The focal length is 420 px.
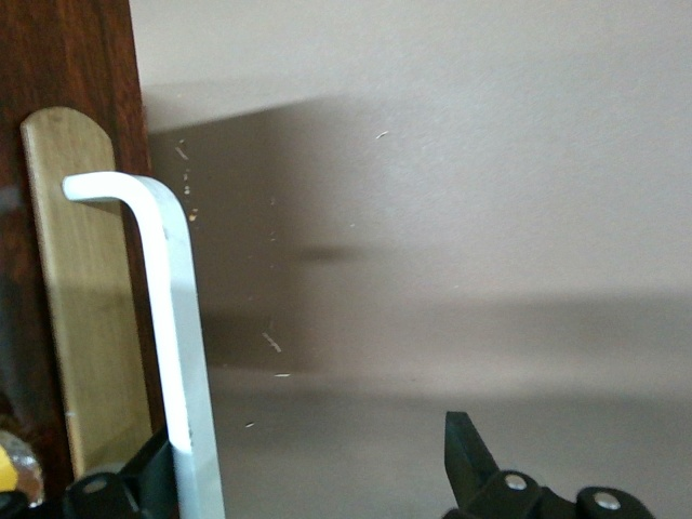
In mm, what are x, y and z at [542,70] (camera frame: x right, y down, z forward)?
(100, -100, 215)

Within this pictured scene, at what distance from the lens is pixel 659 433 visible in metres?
0.22

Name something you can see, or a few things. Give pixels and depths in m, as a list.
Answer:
- handle [174, 324]: 0.119 m

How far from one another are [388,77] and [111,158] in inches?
6.21

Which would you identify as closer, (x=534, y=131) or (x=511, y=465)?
(x=534, y=131)

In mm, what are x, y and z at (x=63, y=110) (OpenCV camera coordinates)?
(-91, -49, 131)

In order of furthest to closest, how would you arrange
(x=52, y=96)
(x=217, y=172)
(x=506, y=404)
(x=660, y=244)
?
(x=217, y=172) > (x=506, y=404) > (x=660, y=244) > (x=52, y=96)

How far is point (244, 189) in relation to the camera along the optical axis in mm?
274

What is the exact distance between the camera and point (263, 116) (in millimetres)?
264

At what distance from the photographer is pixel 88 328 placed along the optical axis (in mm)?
131

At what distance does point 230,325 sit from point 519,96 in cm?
22.6

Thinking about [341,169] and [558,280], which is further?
[341,169]

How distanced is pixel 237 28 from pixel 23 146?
183mm

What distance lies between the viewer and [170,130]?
28.6 centimetres

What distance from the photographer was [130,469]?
11.5 centimetres

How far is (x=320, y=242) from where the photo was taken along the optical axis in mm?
262

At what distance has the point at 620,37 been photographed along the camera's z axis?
20.3 cm

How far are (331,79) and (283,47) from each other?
3.8cm
